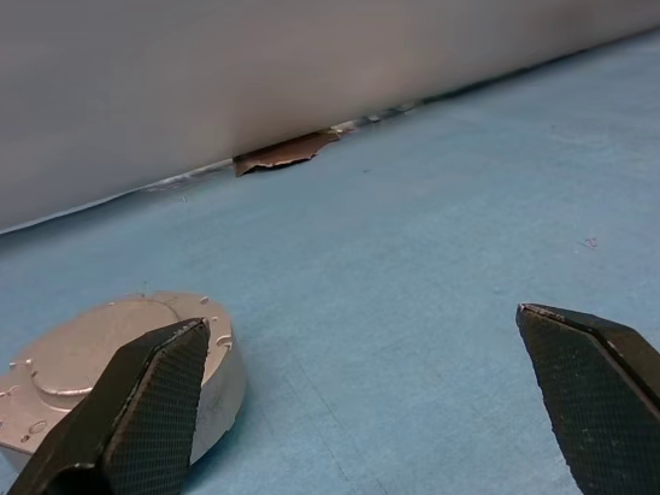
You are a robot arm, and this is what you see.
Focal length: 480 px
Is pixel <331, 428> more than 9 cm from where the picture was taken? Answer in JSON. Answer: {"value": true}
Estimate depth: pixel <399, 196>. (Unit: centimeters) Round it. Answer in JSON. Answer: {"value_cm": 37}
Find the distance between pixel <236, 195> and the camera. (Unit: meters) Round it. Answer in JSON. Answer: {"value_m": 0.41}
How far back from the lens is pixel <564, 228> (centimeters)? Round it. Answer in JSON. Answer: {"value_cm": 30}
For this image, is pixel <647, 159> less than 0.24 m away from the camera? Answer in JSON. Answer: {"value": false}
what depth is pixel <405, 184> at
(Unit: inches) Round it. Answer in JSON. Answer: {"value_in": 15}
